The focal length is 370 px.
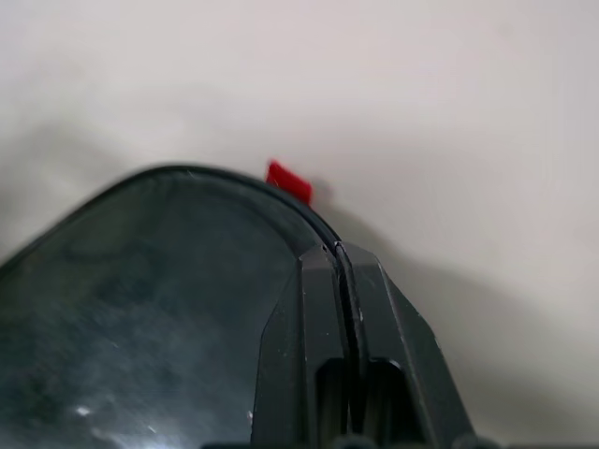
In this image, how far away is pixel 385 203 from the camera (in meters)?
0.144

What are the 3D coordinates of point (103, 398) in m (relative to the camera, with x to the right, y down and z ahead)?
(-0.059, 0.053, 0.112)

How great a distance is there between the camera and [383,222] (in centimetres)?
14.0

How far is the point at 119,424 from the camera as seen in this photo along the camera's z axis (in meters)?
0.107

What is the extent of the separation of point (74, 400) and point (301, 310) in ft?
0.304

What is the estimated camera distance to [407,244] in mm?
133

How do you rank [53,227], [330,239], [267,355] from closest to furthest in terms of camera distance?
[267,355], [330,239], [53,227]

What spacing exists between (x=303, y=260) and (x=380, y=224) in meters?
0.065

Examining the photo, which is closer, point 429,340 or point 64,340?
point 429,340

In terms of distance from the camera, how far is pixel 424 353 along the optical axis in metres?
0.061

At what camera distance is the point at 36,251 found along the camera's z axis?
146 millimetres

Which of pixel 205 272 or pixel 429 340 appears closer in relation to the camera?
pixel 429 340

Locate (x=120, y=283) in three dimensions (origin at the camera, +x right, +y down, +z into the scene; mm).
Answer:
(-60, 21, 127)

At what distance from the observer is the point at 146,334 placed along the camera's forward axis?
116mm

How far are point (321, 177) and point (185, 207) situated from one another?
5.8 centimetres

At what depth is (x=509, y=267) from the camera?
0.121 metres

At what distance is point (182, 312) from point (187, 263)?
0.054 ft

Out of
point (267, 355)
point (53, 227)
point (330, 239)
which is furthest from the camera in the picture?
point (53, 227)

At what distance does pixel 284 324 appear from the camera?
6.7 cm

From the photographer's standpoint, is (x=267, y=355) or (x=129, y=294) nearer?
(x=267, y=355)

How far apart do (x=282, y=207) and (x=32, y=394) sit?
10.2 cm

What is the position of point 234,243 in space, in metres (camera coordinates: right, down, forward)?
(-0.020, 0.006, 0.121)
